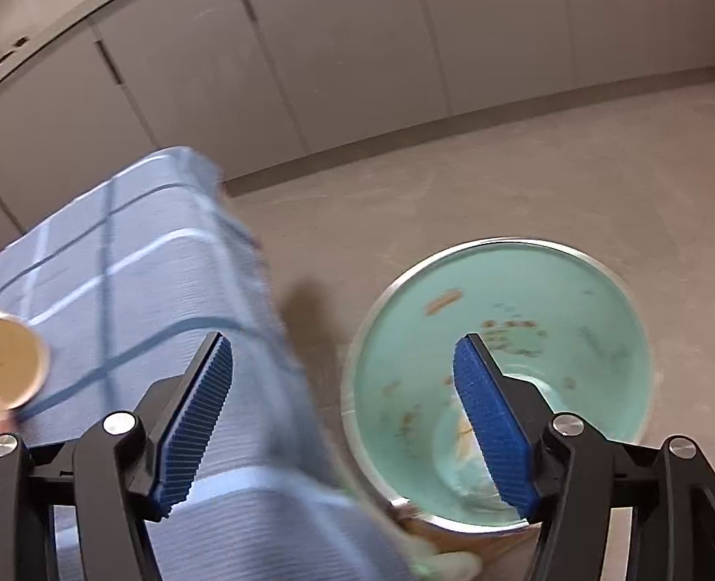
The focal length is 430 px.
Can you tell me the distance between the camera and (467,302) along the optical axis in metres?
0.38

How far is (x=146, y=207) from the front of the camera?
352 millimetres

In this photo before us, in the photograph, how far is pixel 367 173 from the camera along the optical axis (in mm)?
1164

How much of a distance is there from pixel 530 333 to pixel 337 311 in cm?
52.5

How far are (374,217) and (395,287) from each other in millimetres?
734

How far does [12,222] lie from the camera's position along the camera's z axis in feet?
4.17

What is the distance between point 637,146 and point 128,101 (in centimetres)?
141.9

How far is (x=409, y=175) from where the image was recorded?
1103 mm

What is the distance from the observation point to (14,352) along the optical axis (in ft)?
0.73

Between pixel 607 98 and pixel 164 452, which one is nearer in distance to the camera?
pixel 164 452

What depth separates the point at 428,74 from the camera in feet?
3.31

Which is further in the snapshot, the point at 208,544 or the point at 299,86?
the point at 299,86

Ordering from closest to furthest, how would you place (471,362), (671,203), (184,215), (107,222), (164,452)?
1. (164,452)
2. (471,362)
3. (184,215)
4. (107,222)
5. (671,203)

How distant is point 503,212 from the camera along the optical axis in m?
0.92

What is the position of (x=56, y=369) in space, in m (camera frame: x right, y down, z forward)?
(-0.207, 0.062, 0.240)

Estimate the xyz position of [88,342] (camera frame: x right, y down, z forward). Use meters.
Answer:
(-0.181, 0.041, 0.248)

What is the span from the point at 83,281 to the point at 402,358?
28.1 cm

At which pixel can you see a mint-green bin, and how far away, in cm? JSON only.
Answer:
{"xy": [582, 306], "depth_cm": 31.6}
